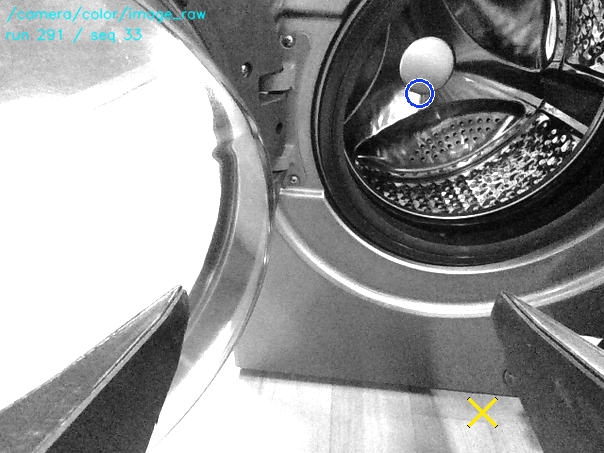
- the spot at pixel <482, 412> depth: 64.0 cm
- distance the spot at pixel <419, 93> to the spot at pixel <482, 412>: 63.5 cm
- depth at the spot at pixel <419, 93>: 81.0 cm
